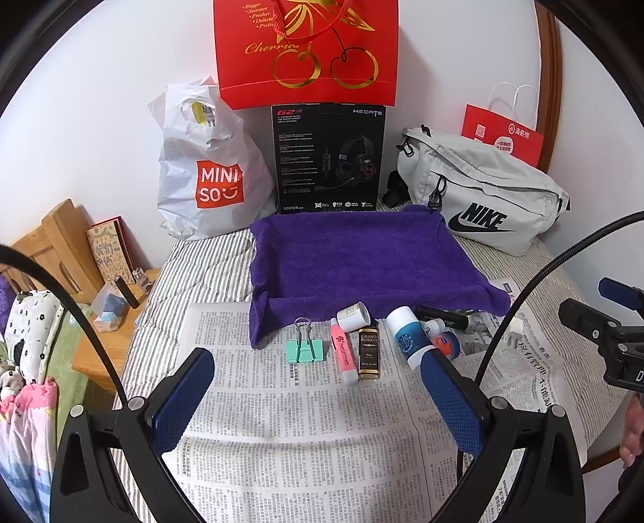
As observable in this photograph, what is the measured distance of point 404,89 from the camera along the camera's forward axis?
40.7cm

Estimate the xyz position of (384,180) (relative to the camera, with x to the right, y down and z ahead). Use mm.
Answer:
(166, -250, 570)

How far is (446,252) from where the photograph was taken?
40.1cm

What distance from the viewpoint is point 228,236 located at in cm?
46.5

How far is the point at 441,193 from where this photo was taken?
40.7 cm

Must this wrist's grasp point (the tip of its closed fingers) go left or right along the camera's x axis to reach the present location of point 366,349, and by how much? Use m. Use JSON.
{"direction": "right", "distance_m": 0.057}

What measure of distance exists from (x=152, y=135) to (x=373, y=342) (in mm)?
643

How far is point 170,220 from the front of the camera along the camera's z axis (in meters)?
0.424

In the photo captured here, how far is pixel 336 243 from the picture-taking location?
429mm

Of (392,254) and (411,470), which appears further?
(392,254)

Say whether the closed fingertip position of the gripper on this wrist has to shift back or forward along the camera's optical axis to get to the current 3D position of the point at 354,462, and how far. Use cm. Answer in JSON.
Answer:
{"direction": "forward", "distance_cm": 5.4}

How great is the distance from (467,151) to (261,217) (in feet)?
1.442

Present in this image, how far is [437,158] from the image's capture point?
0.387 metres

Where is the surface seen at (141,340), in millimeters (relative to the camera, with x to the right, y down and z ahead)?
(-260, 89, 290)

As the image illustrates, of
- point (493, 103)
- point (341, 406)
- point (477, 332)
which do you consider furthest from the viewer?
point (493, 103)

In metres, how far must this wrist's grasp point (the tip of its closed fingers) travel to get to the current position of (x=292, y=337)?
0.177

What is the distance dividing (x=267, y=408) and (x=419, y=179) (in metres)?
0.463

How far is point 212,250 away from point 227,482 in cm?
38.5

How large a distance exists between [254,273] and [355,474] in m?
0.275

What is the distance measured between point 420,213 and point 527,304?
0.272m

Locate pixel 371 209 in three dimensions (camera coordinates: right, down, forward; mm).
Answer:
(118, -155, 525)

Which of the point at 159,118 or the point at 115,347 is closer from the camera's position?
the point at 159,118

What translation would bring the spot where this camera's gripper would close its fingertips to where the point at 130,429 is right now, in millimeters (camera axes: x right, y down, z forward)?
(-56, 10, -83)

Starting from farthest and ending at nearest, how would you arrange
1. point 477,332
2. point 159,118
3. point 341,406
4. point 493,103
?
point 493,103 > point 159,118 > point 477,332 > point 341,406

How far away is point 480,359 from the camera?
0.853ft

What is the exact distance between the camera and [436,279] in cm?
36.0
